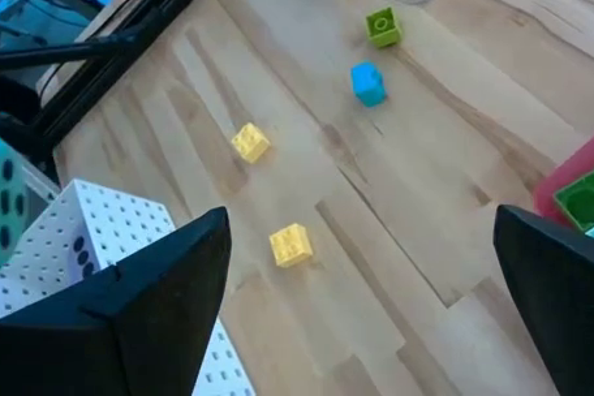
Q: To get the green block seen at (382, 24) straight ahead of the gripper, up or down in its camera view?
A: up
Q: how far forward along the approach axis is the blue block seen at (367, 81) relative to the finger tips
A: 316 mm
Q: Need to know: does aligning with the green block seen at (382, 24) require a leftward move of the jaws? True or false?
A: false
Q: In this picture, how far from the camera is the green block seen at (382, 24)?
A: 444 mm
